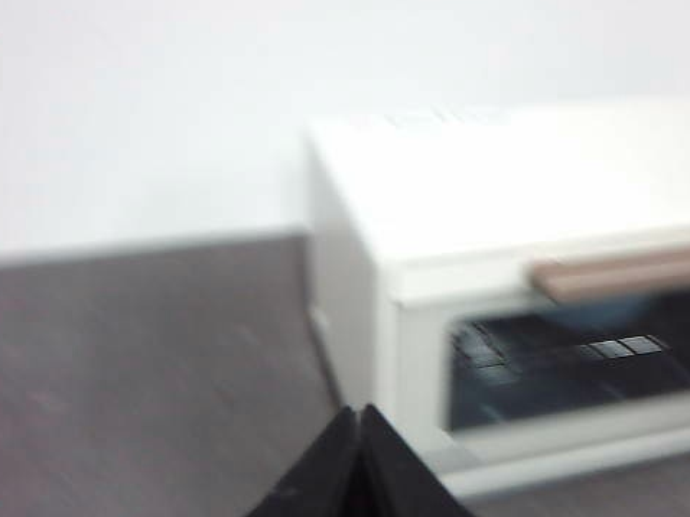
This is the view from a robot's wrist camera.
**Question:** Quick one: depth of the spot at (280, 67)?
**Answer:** 701 millimeters

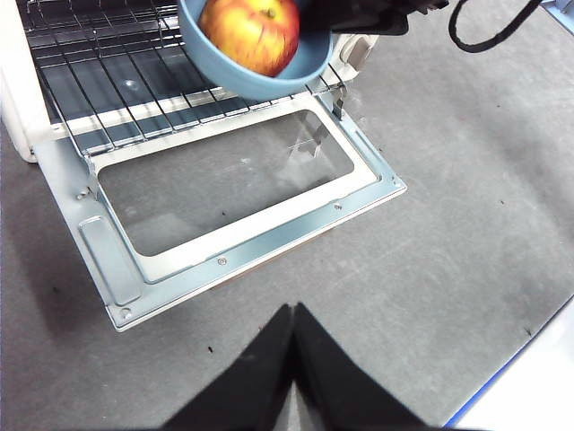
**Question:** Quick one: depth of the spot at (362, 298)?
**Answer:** 382 millimeters

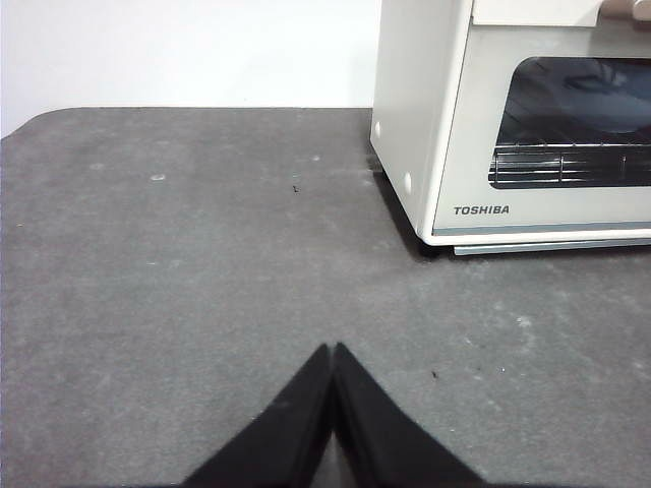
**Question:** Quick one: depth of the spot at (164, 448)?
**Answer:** 228 millimeters

